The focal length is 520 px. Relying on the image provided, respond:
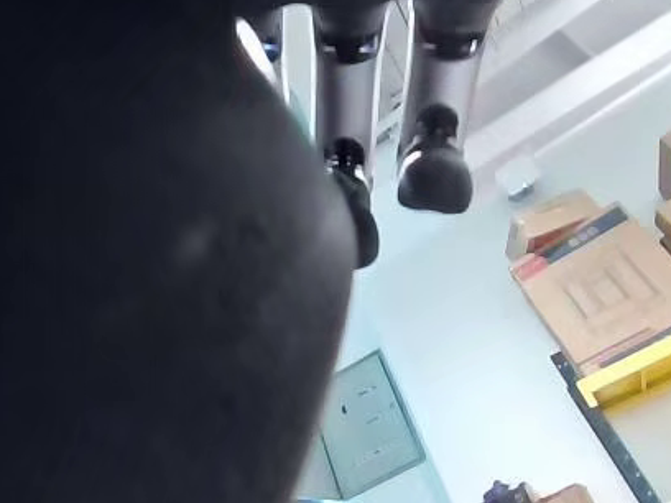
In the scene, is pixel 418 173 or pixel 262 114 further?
pixel 418 173

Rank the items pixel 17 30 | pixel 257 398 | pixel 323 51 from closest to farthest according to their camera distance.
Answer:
1. pixel 17 30
2. pixel 257 398
3. pixel 323 51

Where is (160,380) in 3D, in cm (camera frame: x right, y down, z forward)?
(-2.2, 1.6, 6.1)

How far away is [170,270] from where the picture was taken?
59 millimetres

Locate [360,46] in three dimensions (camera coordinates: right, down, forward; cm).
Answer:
(0.5, -4.2, 11.5)

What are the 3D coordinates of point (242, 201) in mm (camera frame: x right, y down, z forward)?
(-12, -6, 66)

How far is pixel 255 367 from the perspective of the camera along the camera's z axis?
69 millimetres

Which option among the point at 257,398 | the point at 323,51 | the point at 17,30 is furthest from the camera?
the point at 323,51

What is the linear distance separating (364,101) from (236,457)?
90 mm

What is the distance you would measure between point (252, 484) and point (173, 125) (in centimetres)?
5.5

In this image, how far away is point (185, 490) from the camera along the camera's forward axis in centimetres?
7.0

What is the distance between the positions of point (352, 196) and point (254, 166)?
7.1 centimetres

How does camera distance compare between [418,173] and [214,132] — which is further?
[418,173]

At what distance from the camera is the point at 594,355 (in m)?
1.417

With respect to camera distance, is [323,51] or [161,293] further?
[323,51]

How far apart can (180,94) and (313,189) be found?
2.2 centimetres

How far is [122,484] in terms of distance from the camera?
6.4 cm

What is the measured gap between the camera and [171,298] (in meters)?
0.059

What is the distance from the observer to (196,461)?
0.071 m

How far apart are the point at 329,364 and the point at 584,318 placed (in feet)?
5.093

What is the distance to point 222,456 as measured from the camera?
7.4cm

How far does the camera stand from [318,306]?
0.284 ft
